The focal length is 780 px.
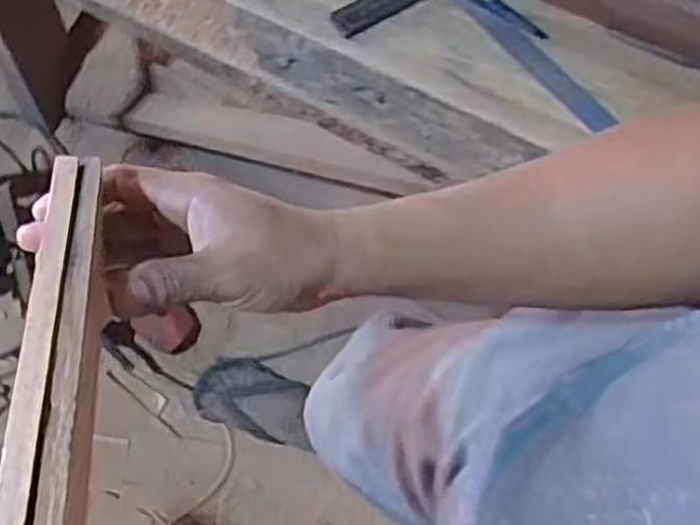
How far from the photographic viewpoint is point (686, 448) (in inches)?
11.71

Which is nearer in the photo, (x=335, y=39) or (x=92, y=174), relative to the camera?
(x=92, y=174)

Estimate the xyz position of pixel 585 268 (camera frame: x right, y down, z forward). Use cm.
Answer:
(11.7, 0.1, 43.4)

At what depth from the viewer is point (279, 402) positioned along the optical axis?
130.5 cm

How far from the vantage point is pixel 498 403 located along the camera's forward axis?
568mm

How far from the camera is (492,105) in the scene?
643mm

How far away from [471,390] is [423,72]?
250 millimetres

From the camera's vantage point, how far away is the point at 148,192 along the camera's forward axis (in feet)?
1.35

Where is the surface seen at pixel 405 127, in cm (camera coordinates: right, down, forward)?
(4.7, -11.9, 69.5)

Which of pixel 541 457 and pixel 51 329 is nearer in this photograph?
pixel 51 329

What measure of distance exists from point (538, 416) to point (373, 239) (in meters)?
0.13

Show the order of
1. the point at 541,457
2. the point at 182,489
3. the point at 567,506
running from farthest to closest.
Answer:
the point at 182,489
the point at 541,457
the point at 567,506

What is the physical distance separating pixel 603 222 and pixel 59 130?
112.4 cm

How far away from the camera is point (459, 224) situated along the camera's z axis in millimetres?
428

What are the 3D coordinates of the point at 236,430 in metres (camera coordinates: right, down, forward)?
(-0.188, 0.267, 1.298)

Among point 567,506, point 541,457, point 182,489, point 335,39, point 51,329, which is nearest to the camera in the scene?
point 51,329

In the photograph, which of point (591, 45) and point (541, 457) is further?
point (591, 45)

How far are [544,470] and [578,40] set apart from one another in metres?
0.40

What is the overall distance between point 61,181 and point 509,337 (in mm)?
347

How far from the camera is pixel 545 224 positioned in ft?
1.40

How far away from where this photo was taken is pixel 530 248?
43.2 cm

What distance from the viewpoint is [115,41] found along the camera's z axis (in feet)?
3.85

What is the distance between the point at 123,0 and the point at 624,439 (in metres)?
0.61
